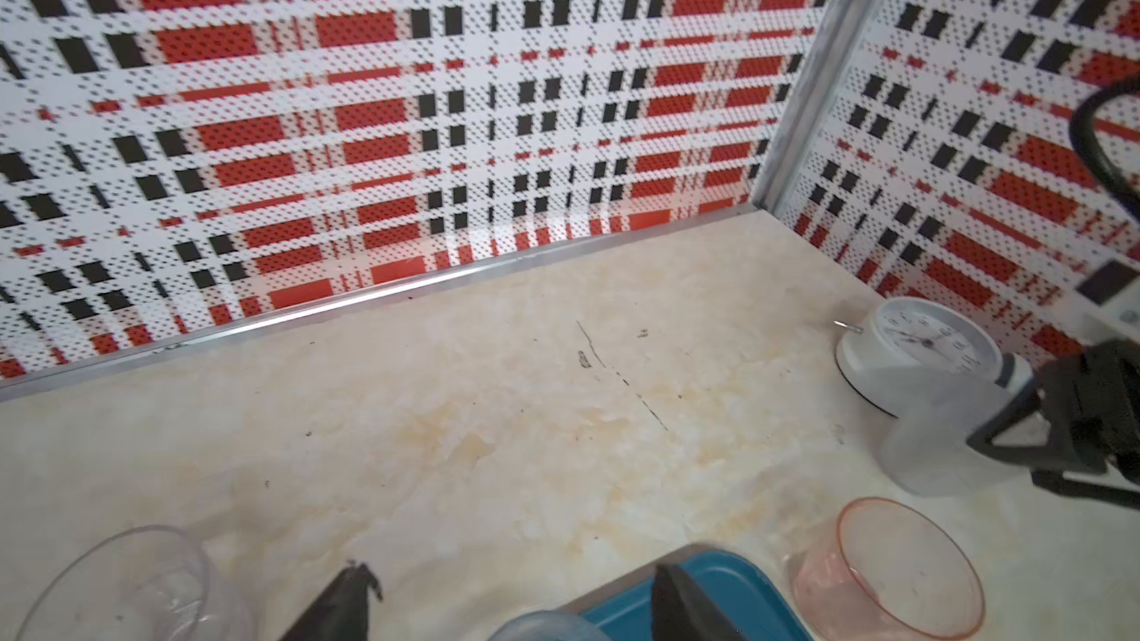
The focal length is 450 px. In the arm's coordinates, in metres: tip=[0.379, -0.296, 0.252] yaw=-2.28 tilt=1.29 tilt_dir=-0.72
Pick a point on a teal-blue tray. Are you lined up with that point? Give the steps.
Teal-blue tray: at (731, 580)
Where the gripper would land, going straight down: below the image
Error right in the image: about 0.166 m
Error up in the image: about 0.088 m
Image right, in the arm's axes = (cos(yaw), sin(yaw)) = (cos(-2.28), sin(-2.28)) = (-0.651, -0.759)
Image up, in the arm's axes = (-sin(yaw), cos(yaw)) = (0.759, -0.651)
Move = error right * image right + error up * image up = 0.166 * (-0.651, -0.759) + 0.088 * (0.759, -0.651) = (-0.041, -0.183) m
New position = tip + move = (0.379, -0.296) + (-0.041, -0.183) = (0.338, -0.479) m
Length of the move = sqrt((-0.041)^2 + (-0.183)^2) = 0.188 m
Lined up (within 0.02 m)? 0.188 >= 0.02, so no
